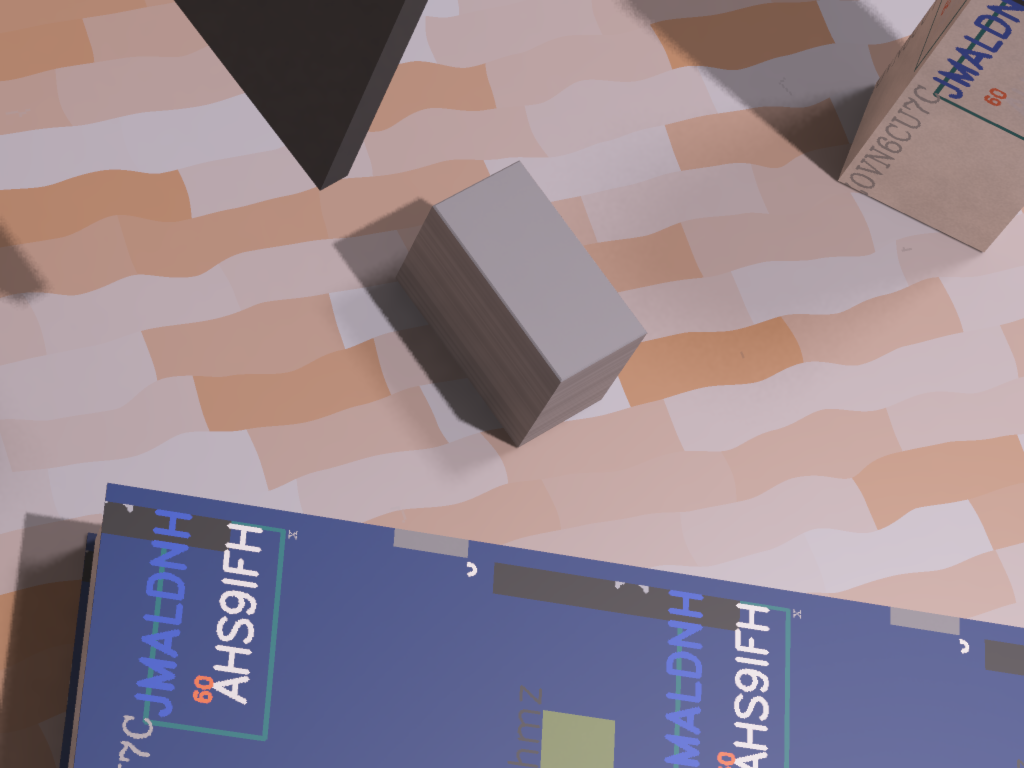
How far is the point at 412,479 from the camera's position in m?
0.813

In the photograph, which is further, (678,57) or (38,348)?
(678,57)

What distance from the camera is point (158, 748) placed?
72.9 centimetres

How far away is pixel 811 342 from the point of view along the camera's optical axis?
86.4 centimetres

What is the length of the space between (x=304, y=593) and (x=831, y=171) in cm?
22.2

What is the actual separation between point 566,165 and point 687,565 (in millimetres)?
119

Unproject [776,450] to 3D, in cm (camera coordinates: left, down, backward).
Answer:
(-7.1, 1.8, -84.6)

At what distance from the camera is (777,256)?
87.3cm

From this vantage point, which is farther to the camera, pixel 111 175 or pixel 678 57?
pixel 678 57

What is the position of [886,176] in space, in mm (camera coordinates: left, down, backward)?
(-104, -58, -879)

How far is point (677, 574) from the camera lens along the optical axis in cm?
78.5

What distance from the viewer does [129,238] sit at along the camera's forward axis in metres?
0.821

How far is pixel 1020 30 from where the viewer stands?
80.9cm

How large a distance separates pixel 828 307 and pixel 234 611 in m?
0.208

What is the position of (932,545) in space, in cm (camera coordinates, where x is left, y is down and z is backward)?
(-11.2, 4.3, -84.6)

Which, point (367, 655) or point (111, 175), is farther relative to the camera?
point (111, 175)

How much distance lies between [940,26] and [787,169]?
0.071 metres

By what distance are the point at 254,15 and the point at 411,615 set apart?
0.505 ft

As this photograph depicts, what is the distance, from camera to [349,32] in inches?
26.33

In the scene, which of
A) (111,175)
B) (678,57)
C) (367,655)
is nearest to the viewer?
(367,655)

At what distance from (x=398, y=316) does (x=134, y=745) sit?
0.511 feet

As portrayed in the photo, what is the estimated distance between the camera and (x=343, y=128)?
69.1cm

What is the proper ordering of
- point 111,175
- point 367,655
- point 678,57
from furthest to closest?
point 678,57, point 111,175, point 367,655
